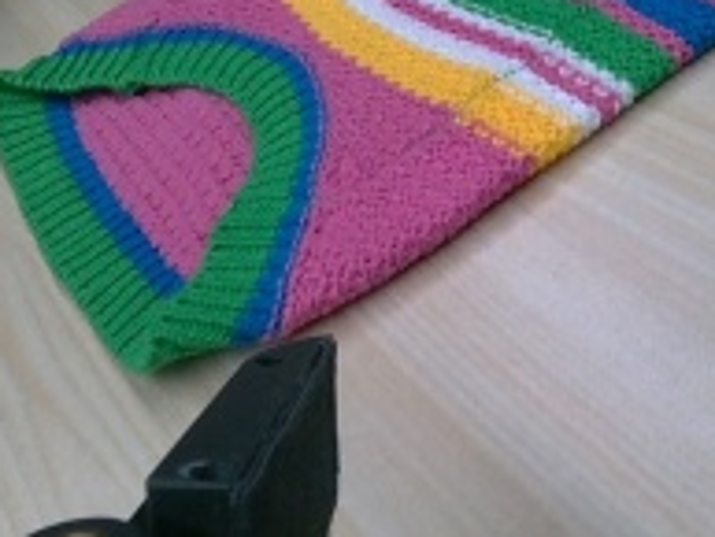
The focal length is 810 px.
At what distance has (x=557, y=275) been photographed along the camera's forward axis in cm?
17.1

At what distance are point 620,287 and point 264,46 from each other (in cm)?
13.1

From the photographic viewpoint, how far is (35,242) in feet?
0.78

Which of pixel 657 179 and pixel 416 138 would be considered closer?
pixel 657 179

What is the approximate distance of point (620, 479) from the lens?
13.9cm

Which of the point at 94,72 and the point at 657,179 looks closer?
the point at 657,179

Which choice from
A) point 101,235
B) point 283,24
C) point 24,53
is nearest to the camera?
point 101,235

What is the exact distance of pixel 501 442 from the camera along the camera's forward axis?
0.15 m

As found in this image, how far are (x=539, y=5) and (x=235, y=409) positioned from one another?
0.17m

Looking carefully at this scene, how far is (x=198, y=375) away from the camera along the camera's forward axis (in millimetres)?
188

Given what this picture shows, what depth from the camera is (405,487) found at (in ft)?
0.50

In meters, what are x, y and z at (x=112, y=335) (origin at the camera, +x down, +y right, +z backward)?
(0.016, -0.056, -0.198)

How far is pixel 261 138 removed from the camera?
0.722 ft

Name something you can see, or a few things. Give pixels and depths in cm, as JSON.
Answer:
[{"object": "sweater", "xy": [416, 94], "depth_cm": 21.0}]

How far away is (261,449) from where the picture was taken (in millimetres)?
74

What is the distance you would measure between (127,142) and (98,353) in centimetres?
7.2

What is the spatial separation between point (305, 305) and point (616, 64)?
9.5 cm

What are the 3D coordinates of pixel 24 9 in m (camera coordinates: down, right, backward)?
(-0.094, -0.120, -0.323)
